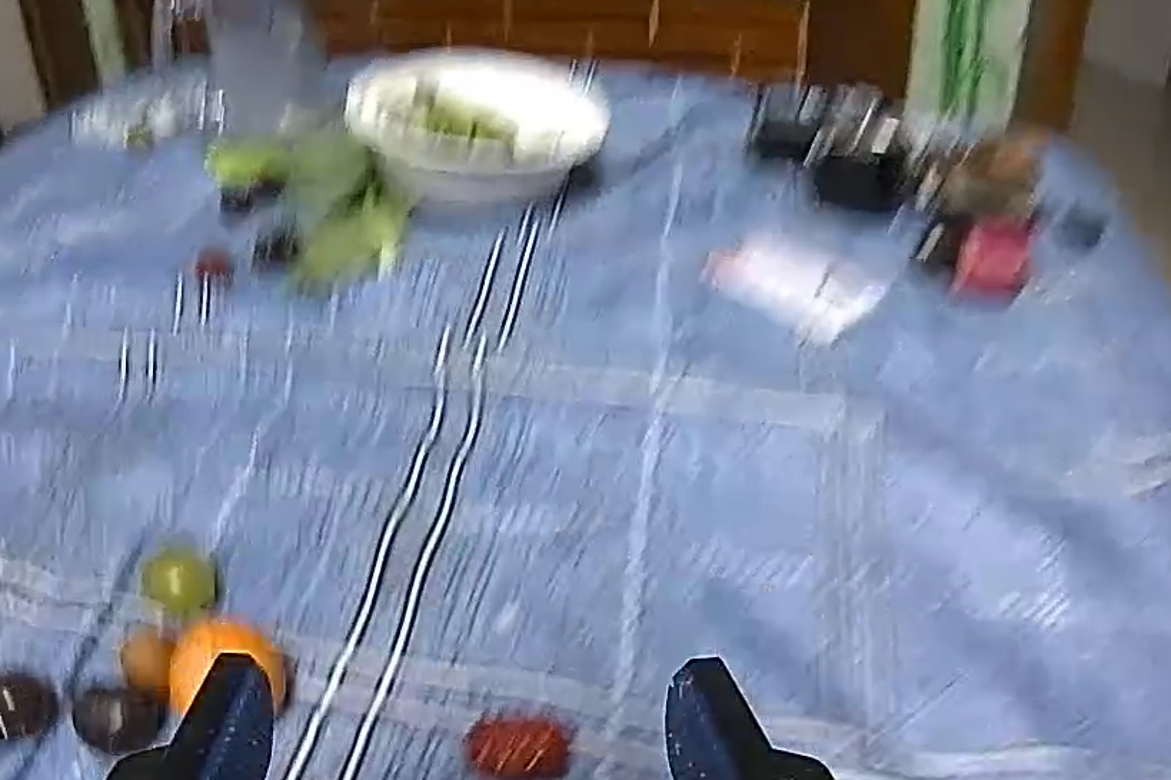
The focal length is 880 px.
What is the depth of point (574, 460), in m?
0.334
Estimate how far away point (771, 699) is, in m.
0.246
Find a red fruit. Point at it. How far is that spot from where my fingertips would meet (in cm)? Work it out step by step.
Where the fingertips would meet: pixel (471, 684), depth ~ 12.9 cm
Red fruit: pixel (518, 749), depth ~ 22.9 cm
Ahead = object depth - fingertip depth = 22.9 - 12.9 = 10.0 cm
Right of the fingertips ~ 1.4 cm
Down from the fingertips ~ 4.7 cm
Distance = sqrt(ahead**2 + right**2 + down**2) = sqrt(10.0**2 + 1.4**2 + 4.7**2) = 11.1 cm
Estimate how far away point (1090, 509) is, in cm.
28.3
